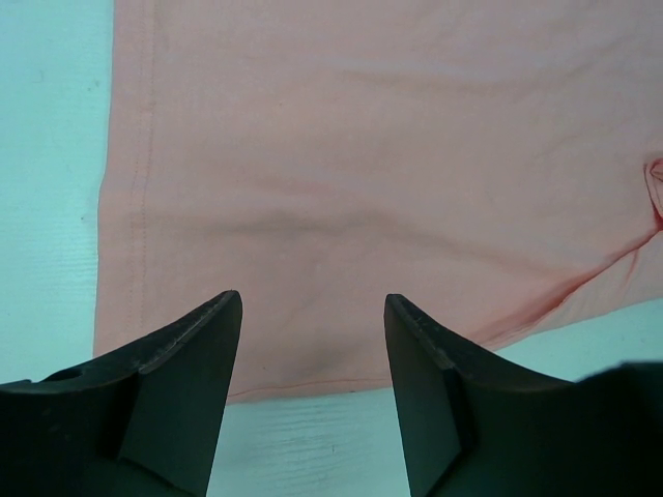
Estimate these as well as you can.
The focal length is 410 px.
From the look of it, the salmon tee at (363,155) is 26.5 centimeters from the camera.
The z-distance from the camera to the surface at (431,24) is 29.3 centimeters.
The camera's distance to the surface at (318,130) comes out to 26.1 centimeters.
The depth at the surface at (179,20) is 25.4 centimeters.
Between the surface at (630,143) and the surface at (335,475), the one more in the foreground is the surface at (335,475).
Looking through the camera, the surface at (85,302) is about 21.9 centimeters away.
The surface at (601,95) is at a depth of 31.4 centimeters.
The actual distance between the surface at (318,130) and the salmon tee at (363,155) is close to 3.3 centimeters.
